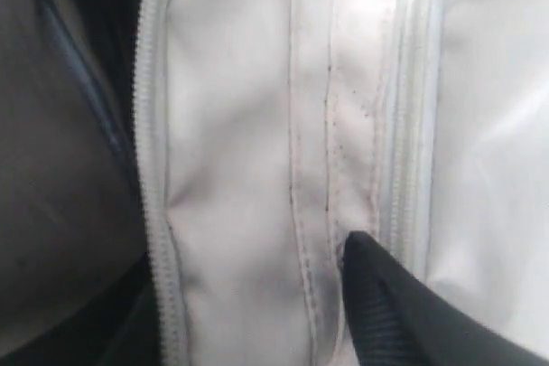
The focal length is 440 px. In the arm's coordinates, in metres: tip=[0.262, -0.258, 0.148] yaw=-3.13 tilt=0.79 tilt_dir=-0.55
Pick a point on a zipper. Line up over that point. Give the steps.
Zipper: pixel (162, 255)
Going straight down, the gripper lands at: (264, 264)
Error right in the picture ≈ -0.004 m
Error up in the picture ≈ 0.006 m
Picture right, in the arm's axes = (cos(yaw), sin(yaw)) = (cos(-3.13), sin(-3.13)) = (-1.000, -0.012)
Picture up, in the arm's axes = (-sin(yaw), cos(yaw)) = (0.012, -1.000)
Move = error right × picture right + error up × picture up = -0.004 × (-1.000, -0.012) + 0.006 × (0.012, -1.000) = (0.004, -0.006) m
Target = tip + move = (0.262, -0.258) + (0.004, -0.006) = (0.266, -0.264) m
Distance to move = √(0.004² + (-0.006)²) = 0.007 m
Lined up already (within 0.02 m)? 0.007 < 0.02, so yes
